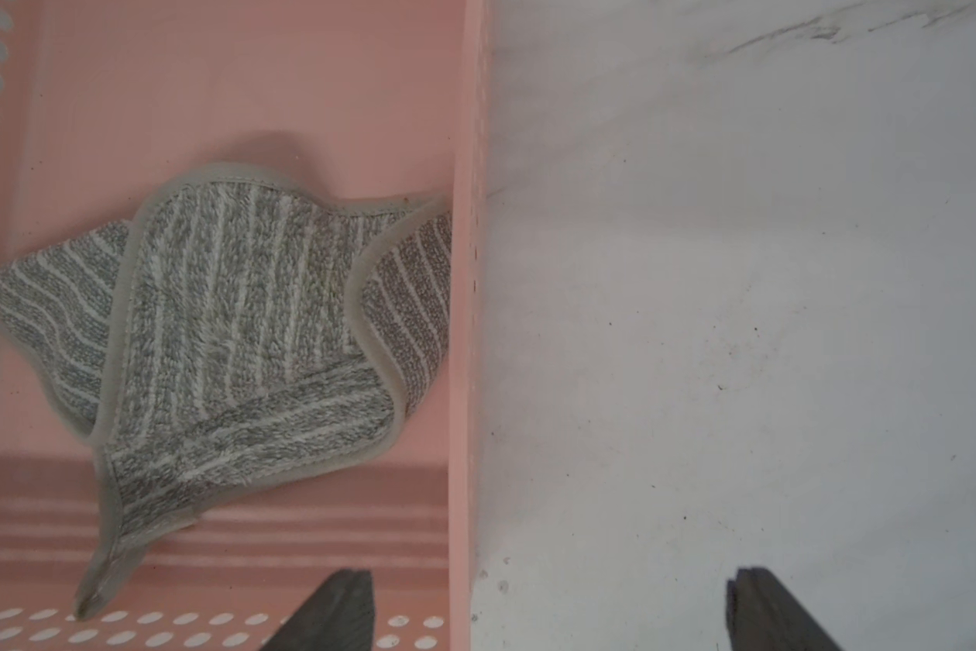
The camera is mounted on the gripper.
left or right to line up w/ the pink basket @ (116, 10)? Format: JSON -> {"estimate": "left"}
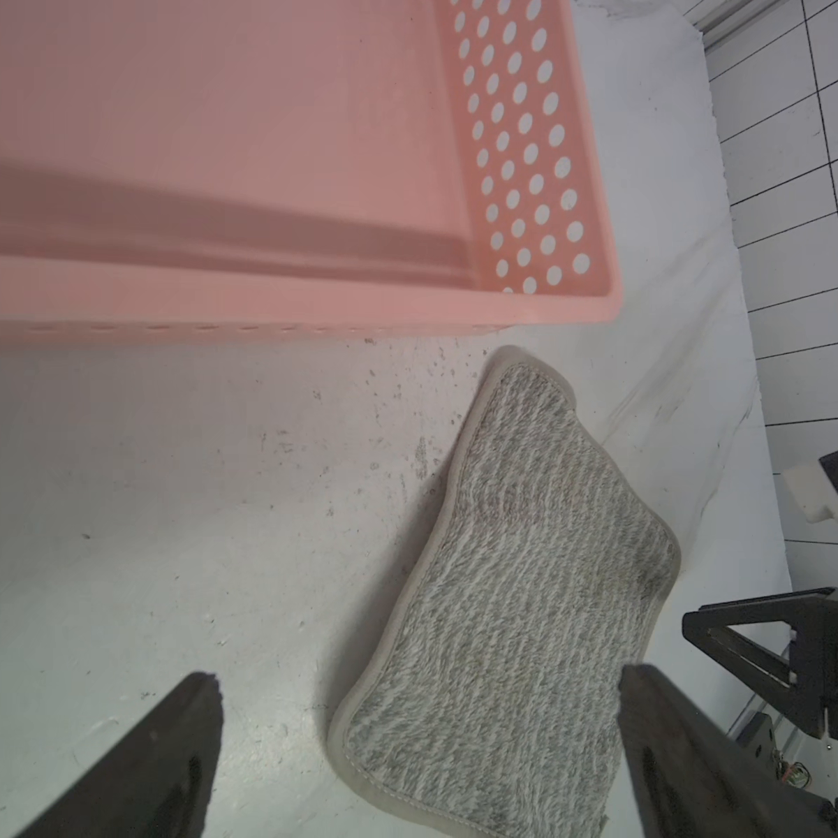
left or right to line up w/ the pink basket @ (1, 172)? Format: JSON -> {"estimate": "left"}
